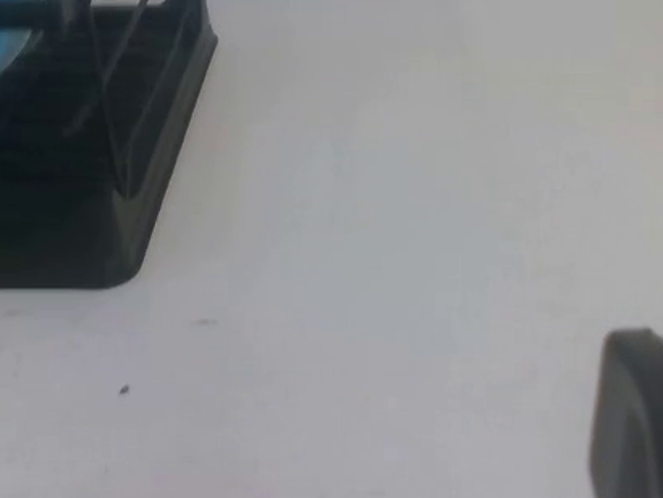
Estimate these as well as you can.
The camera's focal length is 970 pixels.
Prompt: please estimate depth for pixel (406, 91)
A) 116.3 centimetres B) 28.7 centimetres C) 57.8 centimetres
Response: C)

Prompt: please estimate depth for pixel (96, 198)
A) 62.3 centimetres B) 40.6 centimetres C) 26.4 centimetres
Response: B)

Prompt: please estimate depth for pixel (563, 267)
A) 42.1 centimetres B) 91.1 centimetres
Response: A)

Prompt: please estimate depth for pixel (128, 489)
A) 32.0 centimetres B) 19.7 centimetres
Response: A)

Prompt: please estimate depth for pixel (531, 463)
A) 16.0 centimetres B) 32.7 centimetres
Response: B)

